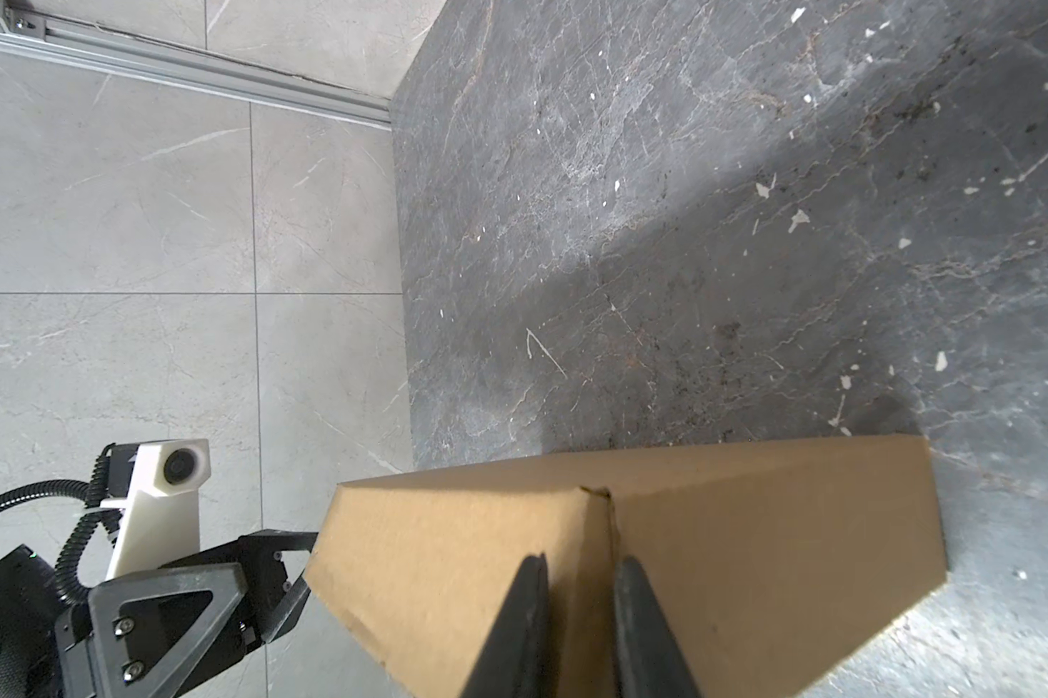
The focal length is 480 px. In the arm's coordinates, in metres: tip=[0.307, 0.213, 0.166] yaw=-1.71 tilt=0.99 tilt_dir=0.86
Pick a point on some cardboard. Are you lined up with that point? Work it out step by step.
Cardboard: at (784, 541)
Going straight down, the gripper lands at: (581, 581)
Gap right in the picture: about 0.009 m
Gap up in the picture: about -0.007 m, after correcting for the viewing angle (in raw pixels, the point is above the landing spot)
Picture right, in the arm's axes = (cos(yaw), sin(yaw)) = (cos(-1.71), sin(-1.71)) = (-0.139, -0.990)
Picture up, in the arm's axes = (-sin(yaw), cos(yaw)) = (0.990, -0.139)
Move = gap right * picture right + gap up * picture up = 0.009 * (-0.139, -0.990) + (-0.007) * (0.990, -0.139) = (-0.008, -0.008) m
Goal = tip + move = (0.307, 0.213) + (-0.008, -0.008) = (0.299, 0.205) m
Distance to move = sqrt((-0.008)^2 + (-0.008)^2) = 0.011 m
Lined up (within 0.02 m)? 0.011 < 0.02, so yes
